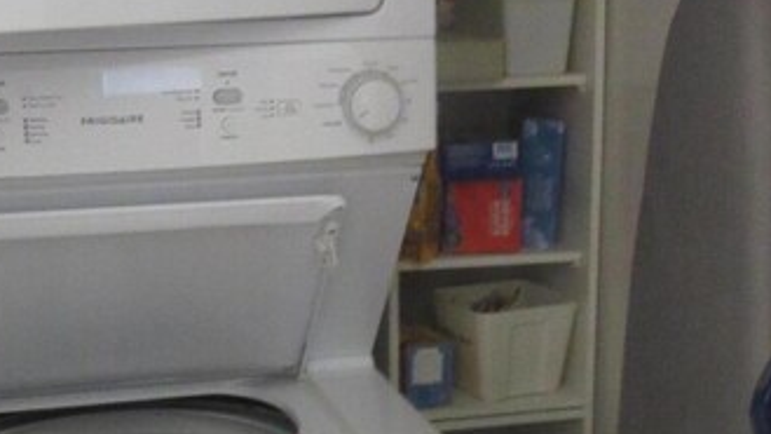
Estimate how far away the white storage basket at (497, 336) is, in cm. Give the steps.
Edge pixels: (435, 316), (577, 316)
Physical span ≈ 26.4 cm
Apparent span = 577 - 435 = 142 px
Focal length ≈ 1430 px
Depth = focal length × physical span / apparent span = 1430 × 26.4 / 142 = 265.9 cm
